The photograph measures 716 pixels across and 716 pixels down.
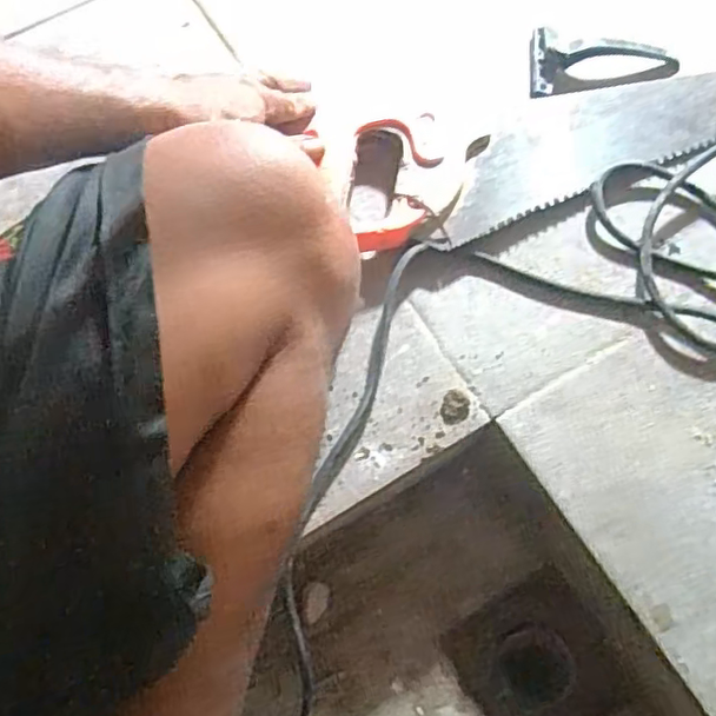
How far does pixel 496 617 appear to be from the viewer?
1.825 feet

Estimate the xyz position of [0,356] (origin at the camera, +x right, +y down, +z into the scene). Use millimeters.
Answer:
(-166, -1, 337)

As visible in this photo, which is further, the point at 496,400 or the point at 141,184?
the point at 496,400

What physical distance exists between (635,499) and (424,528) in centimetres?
16.1

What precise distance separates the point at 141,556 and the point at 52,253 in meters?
0.151

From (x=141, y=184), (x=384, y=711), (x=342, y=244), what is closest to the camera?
(x=141, y=184)

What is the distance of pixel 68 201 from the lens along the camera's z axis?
0.367m

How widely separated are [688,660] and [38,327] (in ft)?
1.349

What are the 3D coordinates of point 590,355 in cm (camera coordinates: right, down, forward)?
(16.4, -0.2, 51.9)

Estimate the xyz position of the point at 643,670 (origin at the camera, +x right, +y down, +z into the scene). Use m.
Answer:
(0.201, 0.220, 0.524)

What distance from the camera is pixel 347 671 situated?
534 millimetres

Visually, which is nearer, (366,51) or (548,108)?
(548,108)

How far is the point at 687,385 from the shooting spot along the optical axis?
1.670ft

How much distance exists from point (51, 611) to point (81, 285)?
15.2cm

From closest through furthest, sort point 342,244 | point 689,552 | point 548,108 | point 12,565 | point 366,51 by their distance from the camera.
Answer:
1. point 12,565
2. point 342,244
3. point 689,552
4. point 548,108
5. point 366,51

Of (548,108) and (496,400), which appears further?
(548,108)

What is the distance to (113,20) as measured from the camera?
637mm

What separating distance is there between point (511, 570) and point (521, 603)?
24 millimetres

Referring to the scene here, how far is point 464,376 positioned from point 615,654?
0.229 metres

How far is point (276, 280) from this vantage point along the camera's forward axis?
37.4cm

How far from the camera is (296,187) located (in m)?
0.378

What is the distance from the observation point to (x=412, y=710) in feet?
1.713

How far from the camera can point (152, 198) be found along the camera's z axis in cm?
35.9
